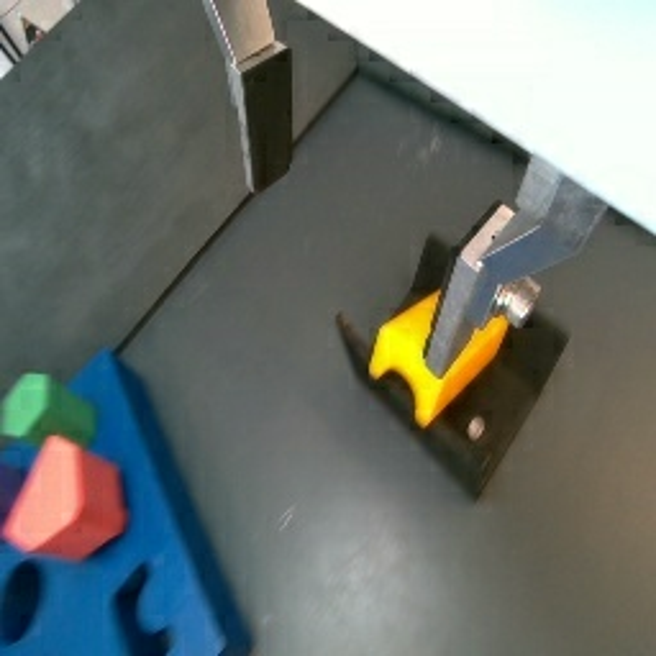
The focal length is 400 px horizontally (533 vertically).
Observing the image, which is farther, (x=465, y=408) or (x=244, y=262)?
(x=244, y=262)

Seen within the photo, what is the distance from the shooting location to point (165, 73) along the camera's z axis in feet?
1.360

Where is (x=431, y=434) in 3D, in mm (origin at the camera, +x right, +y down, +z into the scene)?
(73, 51, 263)

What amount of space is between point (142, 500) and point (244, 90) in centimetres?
24.9

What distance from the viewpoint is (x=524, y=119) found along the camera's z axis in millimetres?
68

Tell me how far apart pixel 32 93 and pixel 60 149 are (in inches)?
1.70

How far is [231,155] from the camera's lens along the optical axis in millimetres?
443

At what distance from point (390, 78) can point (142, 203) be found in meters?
0.293

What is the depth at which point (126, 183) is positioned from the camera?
0.411 metres

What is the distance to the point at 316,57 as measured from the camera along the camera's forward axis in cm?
46.5

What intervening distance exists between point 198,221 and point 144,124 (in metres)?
0.090

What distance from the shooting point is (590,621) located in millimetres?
246

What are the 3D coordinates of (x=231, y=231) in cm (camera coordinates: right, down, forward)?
(-9.9, -8.3, 44.9)

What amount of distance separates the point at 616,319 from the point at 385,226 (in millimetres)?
200

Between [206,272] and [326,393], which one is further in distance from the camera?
[206,272]

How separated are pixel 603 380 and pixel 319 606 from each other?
9.56 inches

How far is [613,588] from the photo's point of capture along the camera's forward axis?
249 mm

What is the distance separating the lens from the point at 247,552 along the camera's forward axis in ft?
1.038

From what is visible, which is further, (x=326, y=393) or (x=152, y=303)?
(x=152, y=303)

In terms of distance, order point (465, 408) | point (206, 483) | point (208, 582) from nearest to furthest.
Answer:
point (208, 582) < point (465, 408) < point (206, 483)

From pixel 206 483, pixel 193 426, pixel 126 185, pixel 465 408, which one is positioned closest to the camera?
pixel 465 408

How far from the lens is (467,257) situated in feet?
0.342

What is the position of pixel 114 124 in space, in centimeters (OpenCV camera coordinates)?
(-20.9, -15.7, 40.3)
